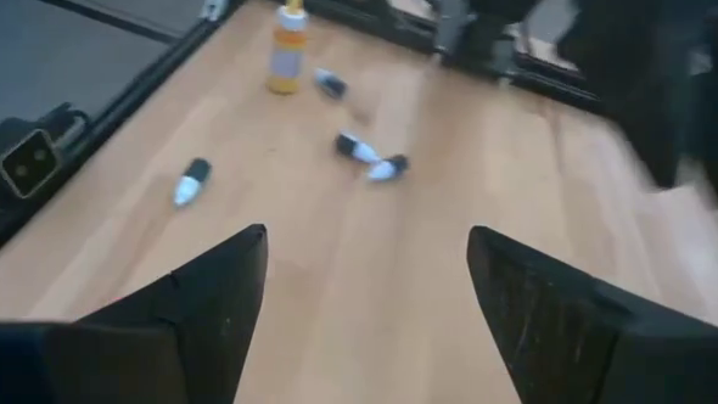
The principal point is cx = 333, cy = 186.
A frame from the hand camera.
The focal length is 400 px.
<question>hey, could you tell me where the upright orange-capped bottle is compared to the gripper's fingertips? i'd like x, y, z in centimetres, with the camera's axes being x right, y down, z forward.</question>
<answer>(-5.4, -17.1, 30.9)</answer>
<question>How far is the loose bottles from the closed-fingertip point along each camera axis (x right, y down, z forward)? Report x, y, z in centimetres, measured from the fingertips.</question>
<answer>(2.2, -4.9, 30.6)</answer>
